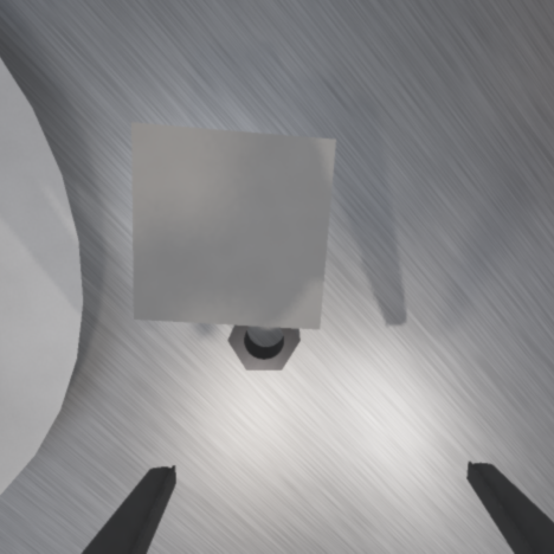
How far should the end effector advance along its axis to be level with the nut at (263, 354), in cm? Roughly 4.0 cm.
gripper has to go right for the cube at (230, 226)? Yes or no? No.
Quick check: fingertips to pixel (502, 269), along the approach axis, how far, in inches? Roughly 2.0 in.
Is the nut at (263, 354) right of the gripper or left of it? Left.
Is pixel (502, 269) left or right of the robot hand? Right.
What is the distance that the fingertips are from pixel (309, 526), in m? Roughly 0.086 m.
